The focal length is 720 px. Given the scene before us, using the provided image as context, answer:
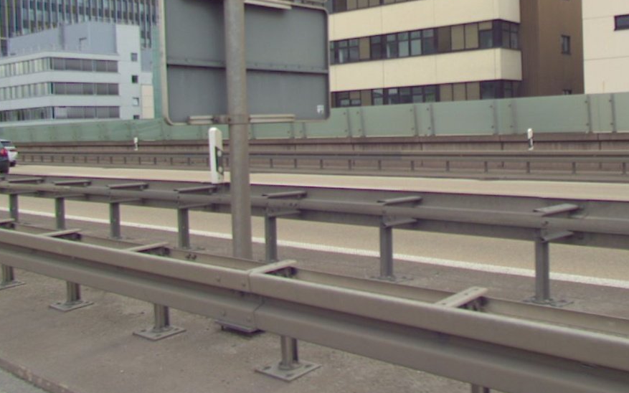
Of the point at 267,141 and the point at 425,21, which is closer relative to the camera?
the point at 267,141

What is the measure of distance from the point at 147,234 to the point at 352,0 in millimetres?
51933

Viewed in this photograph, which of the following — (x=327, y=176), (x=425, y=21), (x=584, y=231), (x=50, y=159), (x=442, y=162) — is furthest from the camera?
(x=425, y=21)

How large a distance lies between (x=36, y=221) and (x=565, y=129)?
45.1 feet

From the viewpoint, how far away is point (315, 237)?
9007 millimetres

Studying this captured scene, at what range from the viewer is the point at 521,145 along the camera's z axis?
20.1 m

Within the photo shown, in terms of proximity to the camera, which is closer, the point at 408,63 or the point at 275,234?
the point at 275,234

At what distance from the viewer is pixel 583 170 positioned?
743 inches

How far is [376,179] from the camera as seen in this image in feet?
71.6

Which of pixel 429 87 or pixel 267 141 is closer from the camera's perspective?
pixel 267 141

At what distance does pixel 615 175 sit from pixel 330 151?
10.6 m

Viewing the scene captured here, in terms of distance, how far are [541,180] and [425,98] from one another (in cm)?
3688

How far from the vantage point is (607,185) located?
651 inches

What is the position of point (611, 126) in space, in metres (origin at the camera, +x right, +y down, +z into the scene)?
(7.84, -1.77, 18.30)

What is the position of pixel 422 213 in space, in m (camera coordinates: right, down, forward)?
(0.77, 0.12, 5.04)

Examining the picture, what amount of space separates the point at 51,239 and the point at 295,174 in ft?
53.3

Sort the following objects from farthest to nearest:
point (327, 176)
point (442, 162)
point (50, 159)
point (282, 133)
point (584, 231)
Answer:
point (50, 159)
point (282, 133)
point (327, 176)
point (442, 162)
point (584, 231)

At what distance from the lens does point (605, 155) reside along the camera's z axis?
17.1 m

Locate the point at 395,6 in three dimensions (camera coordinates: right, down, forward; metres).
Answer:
(6.39, -14.49, 55.00)

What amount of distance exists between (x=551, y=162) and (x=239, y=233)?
1123 cm

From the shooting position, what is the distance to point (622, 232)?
4069mm

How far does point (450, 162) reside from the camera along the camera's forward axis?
20448 mm

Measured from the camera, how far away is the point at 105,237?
900 cm
